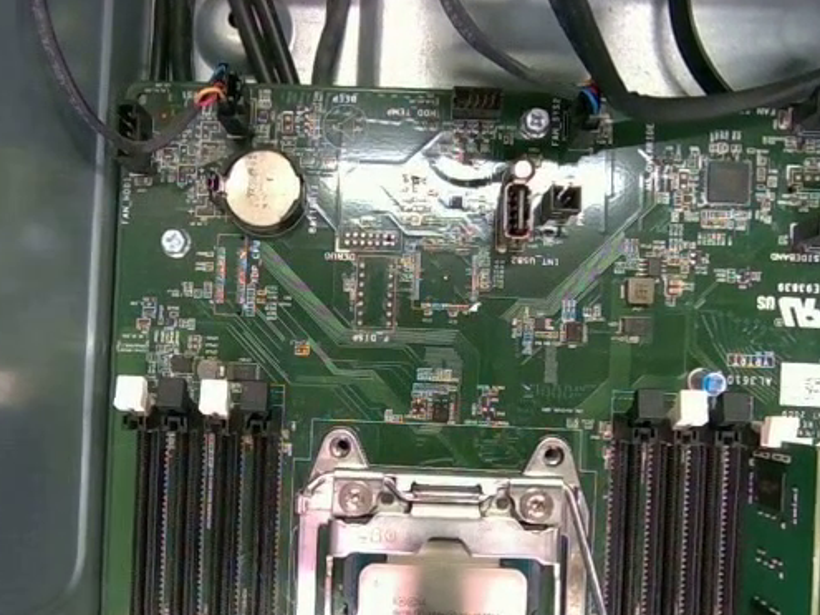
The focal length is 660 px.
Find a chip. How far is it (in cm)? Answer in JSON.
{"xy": [728, 179], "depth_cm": 17.3}
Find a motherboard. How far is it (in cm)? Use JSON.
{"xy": [429, 329], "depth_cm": 17.4}
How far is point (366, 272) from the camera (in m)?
0.174
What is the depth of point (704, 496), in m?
0.169
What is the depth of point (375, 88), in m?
0.175
